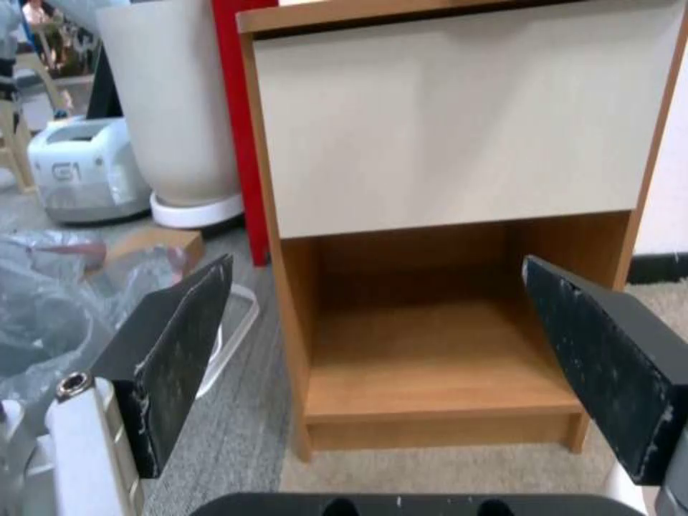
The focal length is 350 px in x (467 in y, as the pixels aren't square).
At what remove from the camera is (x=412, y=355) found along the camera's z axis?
1.773ft

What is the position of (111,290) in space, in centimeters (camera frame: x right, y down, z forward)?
(-48.6, 5.3, 72.3)

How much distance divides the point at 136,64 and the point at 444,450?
2.996 ft

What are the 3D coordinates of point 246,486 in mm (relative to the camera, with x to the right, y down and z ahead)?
(-139, 242, 488)

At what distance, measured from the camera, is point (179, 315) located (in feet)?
0.30

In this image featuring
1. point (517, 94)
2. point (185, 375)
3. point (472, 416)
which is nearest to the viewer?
point (185, 375)

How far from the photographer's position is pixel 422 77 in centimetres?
31.2

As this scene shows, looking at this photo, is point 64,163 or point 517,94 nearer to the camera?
point 517,94

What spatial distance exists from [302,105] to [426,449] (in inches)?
15.28

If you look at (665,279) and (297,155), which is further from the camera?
(665,279)

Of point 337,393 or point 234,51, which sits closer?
point 337,393

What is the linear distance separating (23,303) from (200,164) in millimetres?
467

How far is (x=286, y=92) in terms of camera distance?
0.32 meters

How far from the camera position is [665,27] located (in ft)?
0.96

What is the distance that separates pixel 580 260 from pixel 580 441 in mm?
188

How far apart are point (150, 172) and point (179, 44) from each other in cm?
28.2

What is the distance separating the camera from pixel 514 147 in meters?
0.33

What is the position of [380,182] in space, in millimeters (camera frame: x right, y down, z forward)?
(35, -55, 348)

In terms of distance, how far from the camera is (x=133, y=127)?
921 millimetres

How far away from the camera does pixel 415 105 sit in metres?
0.32

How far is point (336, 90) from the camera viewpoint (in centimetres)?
31.9

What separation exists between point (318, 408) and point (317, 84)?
321 mm

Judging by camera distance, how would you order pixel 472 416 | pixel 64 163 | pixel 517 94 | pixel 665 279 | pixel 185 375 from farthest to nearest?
pixel 64 163 → pixel 665 279 → pixel 472 416 → pixel 517 94 → pixel 185 375
